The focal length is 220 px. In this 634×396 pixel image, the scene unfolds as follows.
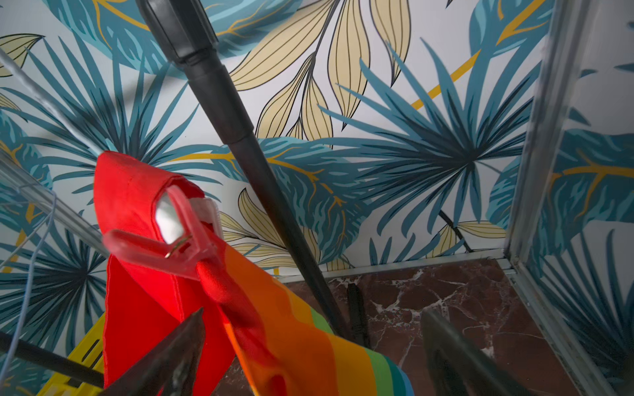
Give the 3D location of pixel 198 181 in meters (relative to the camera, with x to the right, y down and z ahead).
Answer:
(-0.294, -0.034, 0.581)

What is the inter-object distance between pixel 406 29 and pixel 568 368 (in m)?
0.620

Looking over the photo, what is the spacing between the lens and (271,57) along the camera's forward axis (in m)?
0.405

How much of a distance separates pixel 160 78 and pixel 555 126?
0.735m

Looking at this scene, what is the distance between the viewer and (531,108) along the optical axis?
40.1cm

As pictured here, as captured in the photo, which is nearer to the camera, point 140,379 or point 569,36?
point 140,379

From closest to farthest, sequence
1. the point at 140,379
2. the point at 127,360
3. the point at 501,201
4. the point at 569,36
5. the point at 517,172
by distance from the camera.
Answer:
1. the point at 140,379
2. the point at 127,360
3. the point at 569,36
4. the point at 517,172
5. the point at 501,201

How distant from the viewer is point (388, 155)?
1.603 feet

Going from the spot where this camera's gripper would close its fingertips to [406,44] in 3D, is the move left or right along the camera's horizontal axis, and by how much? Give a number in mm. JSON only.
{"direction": "right", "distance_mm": 158}

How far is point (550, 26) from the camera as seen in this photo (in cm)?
33.6

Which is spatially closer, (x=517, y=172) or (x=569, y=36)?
(x=569, y=36)

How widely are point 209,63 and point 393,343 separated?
60.0 cm

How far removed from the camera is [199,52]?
133 millimetres

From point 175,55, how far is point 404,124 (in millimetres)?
417

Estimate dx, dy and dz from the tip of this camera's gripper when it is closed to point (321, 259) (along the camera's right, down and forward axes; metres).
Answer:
(0.031, 0.140, 0.614)

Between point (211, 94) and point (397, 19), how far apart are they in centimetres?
35.3

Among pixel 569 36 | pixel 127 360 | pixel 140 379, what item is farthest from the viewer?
pixel 569 36

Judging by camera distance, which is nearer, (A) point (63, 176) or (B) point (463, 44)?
(B) point (463, 44)

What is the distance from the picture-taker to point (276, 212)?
0.202m

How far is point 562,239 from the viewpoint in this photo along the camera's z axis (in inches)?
17.10

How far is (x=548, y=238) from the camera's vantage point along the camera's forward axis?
1.542 ft

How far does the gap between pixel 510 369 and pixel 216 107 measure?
0.628 m

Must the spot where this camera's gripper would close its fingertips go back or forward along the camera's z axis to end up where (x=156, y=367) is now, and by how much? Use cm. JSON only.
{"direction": "back", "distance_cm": 2.8}

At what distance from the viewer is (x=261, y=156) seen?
179mm

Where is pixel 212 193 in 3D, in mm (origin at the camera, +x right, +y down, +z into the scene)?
(-267, -3, 600)

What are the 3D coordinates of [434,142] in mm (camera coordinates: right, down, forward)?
(255, -102, 460)

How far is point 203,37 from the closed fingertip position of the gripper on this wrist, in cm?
15.5
